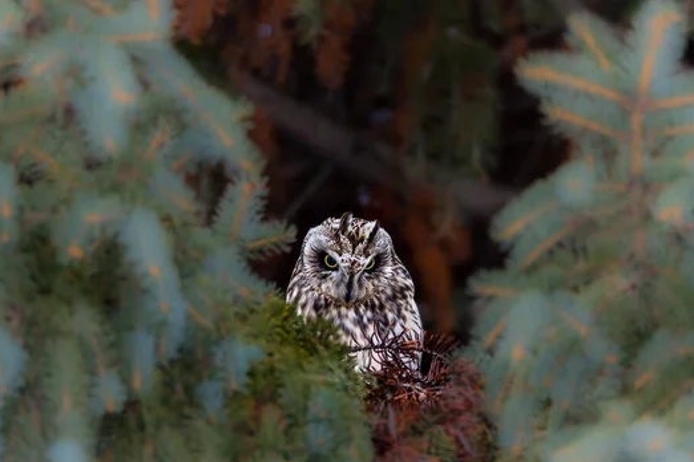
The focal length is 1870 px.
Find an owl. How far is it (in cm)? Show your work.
Pixel: (358, 288)
Opposite edges: (317, 226), (412, 371)
Apparent size = √((412 − 317)² + (371 − 226)²) = 173 px
Actual size ≈ 17.5 cm
Distance from the camera = focal length × actual size ÷ apparent size = 1870 × 17.5 ÷ 173 = 189.2 cm
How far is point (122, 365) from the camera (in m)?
1.218
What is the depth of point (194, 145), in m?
1.221
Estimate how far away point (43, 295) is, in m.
1.208
